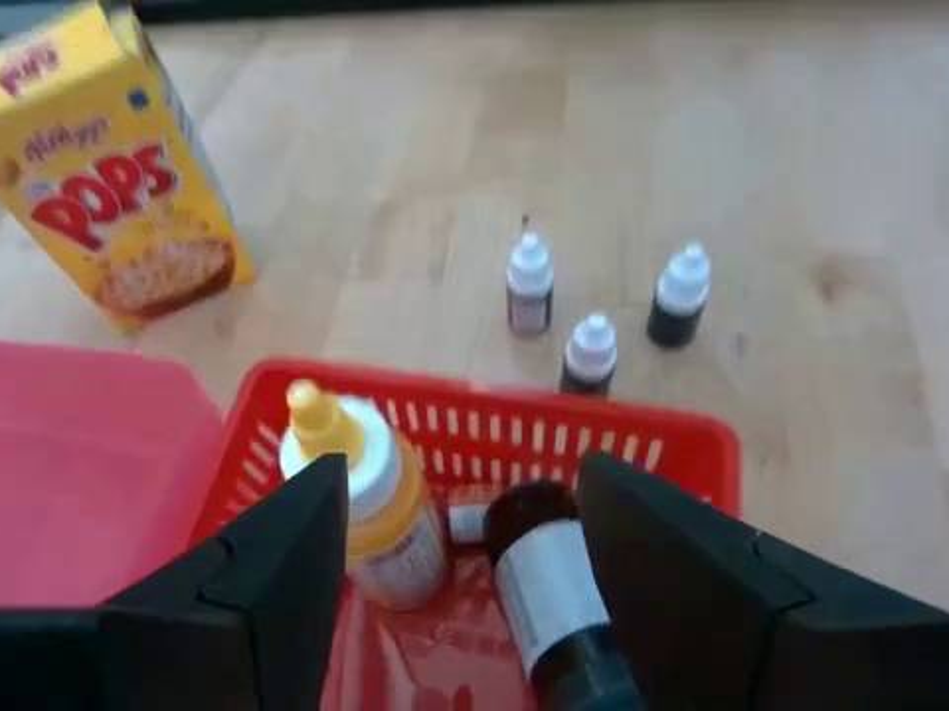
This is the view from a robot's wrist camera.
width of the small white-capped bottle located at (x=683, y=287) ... 0.7 inches
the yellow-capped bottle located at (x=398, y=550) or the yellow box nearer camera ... the yellow-capped bottle
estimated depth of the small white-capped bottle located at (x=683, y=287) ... 8.9 inches
